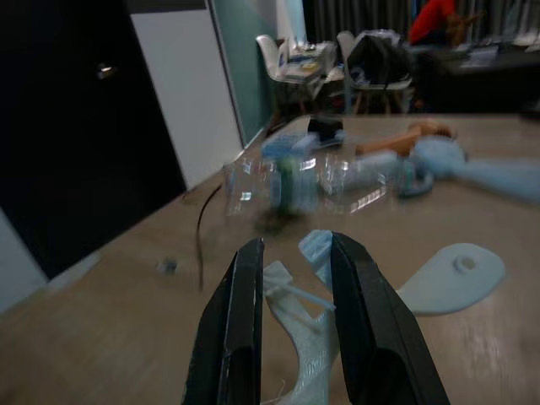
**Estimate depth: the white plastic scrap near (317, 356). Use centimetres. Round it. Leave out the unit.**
10

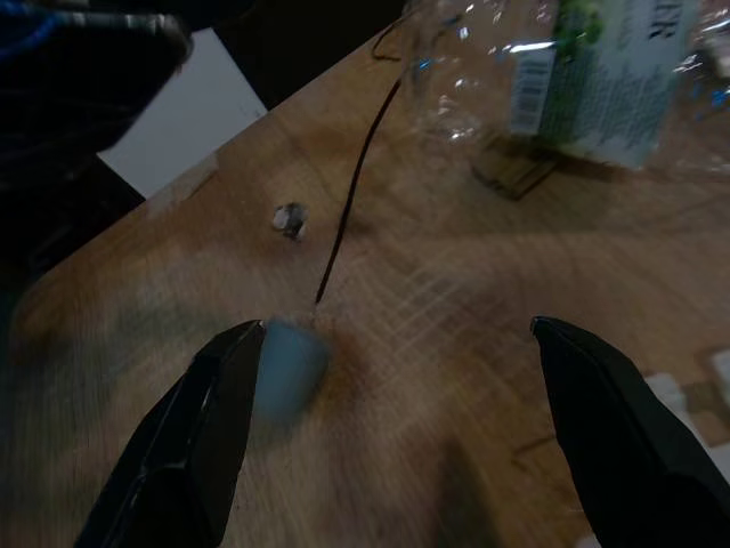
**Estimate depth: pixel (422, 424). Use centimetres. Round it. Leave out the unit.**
16

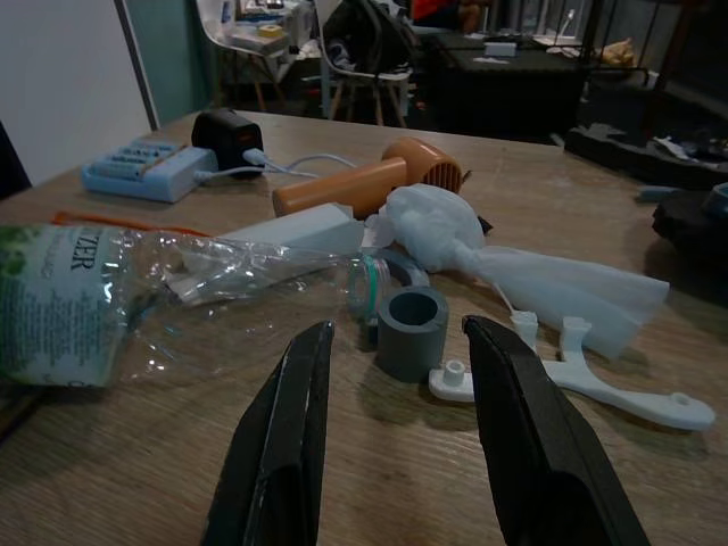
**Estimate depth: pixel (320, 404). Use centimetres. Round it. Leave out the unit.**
8

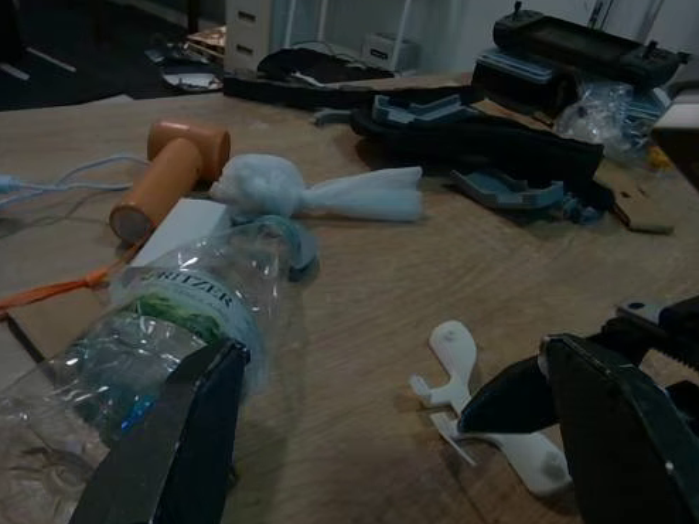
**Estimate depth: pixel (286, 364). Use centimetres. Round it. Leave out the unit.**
29

